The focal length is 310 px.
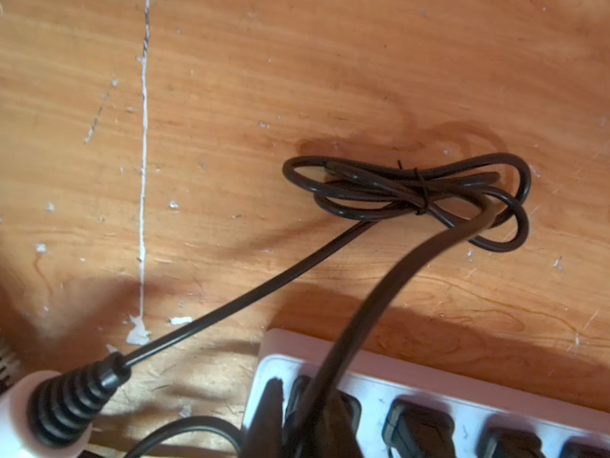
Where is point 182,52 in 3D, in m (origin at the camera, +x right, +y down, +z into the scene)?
(-0.059, -0.078, 0.145)

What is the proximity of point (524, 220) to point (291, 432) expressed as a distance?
0.495 feet

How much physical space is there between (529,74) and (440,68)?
50 mm

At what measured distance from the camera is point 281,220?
6.15 inches

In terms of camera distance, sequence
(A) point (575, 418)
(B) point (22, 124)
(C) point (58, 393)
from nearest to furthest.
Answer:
(C) point (58, 393)
(B) point (22, 124)
(A) point (575, 418)

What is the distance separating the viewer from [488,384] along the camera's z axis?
165mm

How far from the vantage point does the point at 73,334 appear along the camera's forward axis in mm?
149

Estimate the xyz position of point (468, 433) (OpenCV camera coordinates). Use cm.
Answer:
(7.5, 8.7, 14.8)

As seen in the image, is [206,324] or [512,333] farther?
[512,333]

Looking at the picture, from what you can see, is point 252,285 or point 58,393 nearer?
point 58,393

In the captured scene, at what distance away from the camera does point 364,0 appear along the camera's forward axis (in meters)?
0.153

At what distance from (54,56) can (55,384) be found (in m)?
0.132

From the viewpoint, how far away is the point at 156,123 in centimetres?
14.6

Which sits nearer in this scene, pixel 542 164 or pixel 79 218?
pixel 79 218

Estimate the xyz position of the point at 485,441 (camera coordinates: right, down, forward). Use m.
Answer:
(0.082, 0.090, 0.148)

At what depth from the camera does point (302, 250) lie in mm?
159

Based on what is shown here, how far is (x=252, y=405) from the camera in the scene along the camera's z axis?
5.67 inches

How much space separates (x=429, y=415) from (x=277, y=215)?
109mm

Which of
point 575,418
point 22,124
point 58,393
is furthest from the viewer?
point 575,418

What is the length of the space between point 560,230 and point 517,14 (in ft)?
0.361

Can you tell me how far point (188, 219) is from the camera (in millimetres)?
151

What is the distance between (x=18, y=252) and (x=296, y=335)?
0.442 ft

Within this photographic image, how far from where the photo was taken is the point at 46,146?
0.142 m
